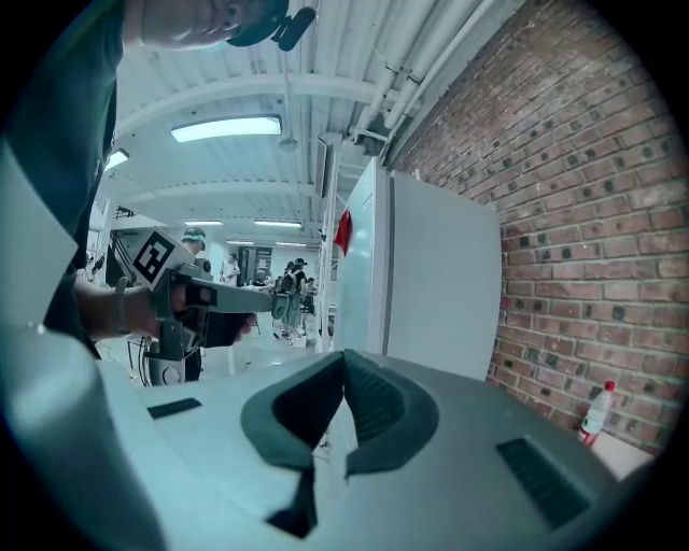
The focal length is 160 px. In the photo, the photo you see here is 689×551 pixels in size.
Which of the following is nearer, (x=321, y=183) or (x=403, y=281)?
(x=403, y=281)

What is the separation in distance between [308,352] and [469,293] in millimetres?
2286

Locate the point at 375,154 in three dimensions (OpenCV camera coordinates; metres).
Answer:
(0.333, -1.270, 1.504)

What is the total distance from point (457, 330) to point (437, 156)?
3.652 feet

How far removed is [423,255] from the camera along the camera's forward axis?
1.273 ft

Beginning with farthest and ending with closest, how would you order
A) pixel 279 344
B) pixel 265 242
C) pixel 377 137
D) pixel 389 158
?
pixel 265 242
pixel 279 344
pixel 389 158
pixel 377 137

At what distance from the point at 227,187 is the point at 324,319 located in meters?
3.117

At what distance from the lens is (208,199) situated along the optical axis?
8.464 feet

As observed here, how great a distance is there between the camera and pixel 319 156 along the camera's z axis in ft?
5.708

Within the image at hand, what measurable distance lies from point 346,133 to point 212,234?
3.486m

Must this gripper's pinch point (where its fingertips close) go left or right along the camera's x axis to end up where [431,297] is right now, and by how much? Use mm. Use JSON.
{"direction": "right", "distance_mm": 234}

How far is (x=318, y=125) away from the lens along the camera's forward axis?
4.834ft

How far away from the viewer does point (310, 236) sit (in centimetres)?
344.9

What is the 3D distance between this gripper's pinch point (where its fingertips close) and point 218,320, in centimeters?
16.3

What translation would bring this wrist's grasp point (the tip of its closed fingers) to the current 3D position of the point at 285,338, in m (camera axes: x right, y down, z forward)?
(-0.961, 1.052, 2.370)

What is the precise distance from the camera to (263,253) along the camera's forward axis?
3252 millimetres

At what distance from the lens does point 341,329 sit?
1.970 ft

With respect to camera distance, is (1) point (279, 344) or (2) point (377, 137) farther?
(1) point (279, 344)

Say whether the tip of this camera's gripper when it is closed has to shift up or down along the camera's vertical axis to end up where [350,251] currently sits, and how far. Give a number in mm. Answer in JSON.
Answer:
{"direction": "up", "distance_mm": 123}

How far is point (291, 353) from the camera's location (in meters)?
2.075

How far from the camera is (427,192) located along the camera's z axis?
15.83 inches

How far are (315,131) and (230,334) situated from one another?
7.444ft

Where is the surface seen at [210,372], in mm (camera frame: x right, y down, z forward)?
(-1432, 1084, 1262)

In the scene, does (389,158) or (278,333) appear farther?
(278,333)

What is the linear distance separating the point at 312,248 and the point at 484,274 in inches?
128.59

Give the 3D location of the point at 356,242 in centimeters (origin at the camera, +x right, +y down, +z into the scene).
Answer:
(3.7, -8.6, 47.1)

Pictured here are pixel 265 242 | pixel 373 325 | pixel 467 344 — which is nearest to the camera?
pixel 373 325
